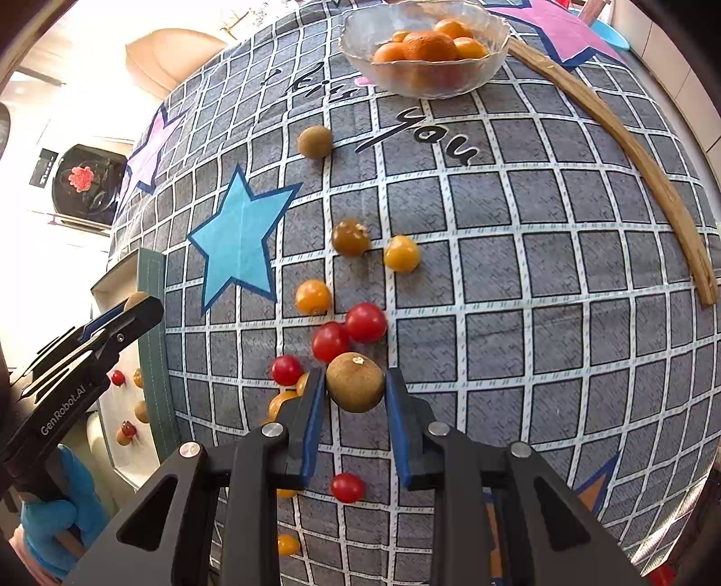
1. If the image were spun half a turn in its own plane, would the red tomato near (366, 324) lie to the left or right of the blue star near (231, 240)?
Left
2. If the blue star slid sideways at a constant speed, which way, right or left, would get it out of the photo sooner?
Left
